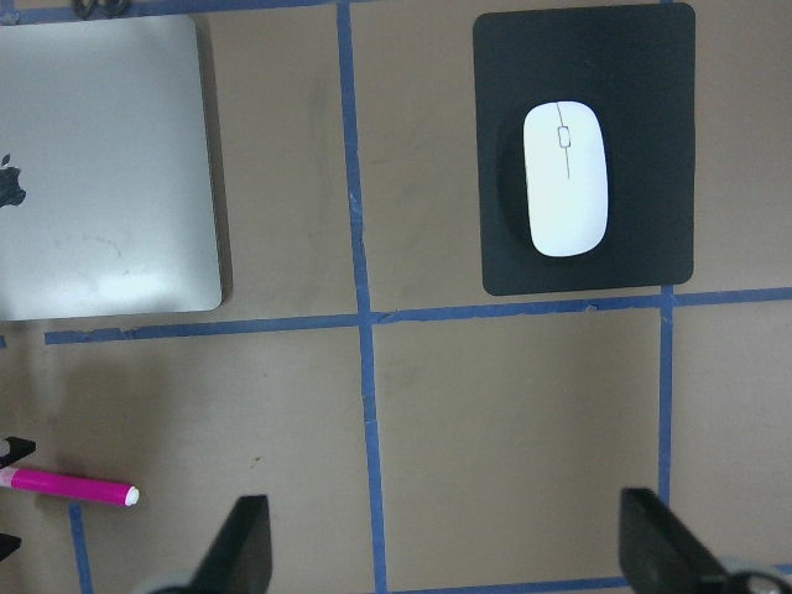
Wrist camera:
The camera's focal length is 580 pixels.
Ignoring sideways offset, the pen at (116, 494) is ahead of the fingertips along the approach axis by 28.2 centimeters.
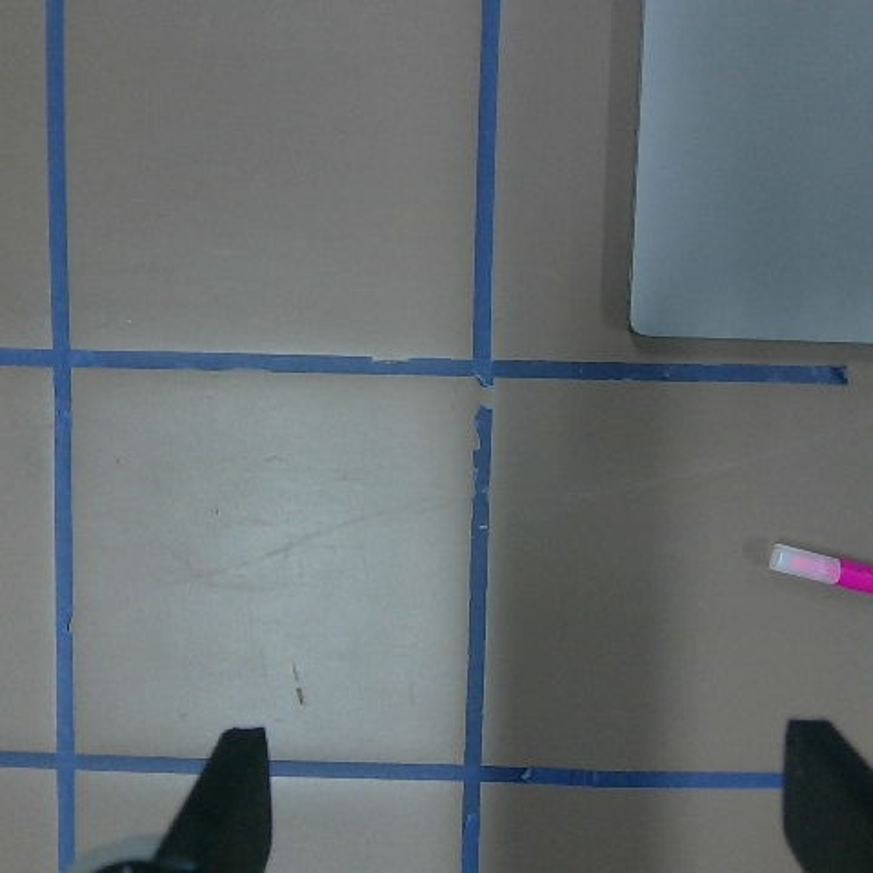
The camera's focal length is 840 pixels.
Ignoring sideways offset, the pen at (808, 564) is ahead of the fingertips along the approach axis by 31.4 centimeters.
